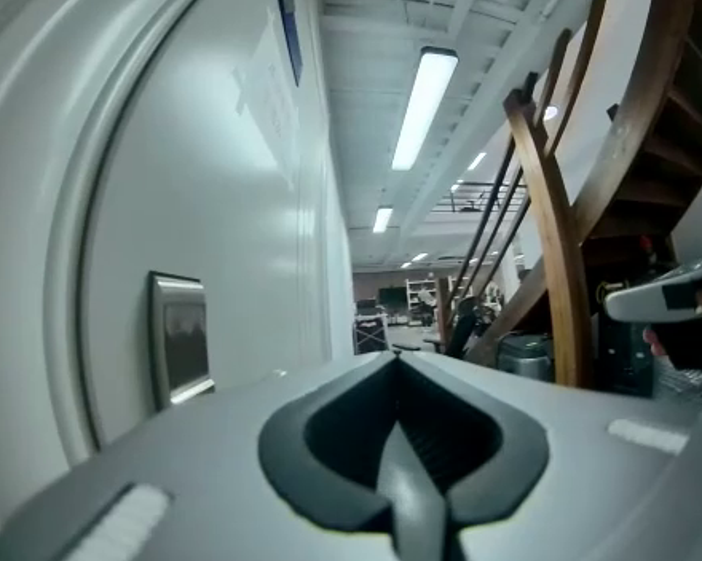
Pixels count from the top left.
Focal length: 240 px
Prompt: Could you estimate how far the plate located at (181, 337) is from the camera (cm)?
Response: Approximately 19.6 cm.

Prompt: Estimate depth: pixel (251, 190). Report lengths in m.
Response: About 0.361 m from the camera.

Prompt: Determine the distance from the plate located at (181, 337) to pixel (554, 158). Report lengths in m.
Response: That's roughly 1.587 m.

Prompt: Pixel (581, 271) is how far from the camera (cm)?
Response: Estimated at 86.4 cm.

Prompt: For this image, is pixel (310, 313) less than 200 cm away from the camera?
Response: Yep

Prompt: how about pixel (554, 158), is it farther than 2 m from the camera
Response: Nope

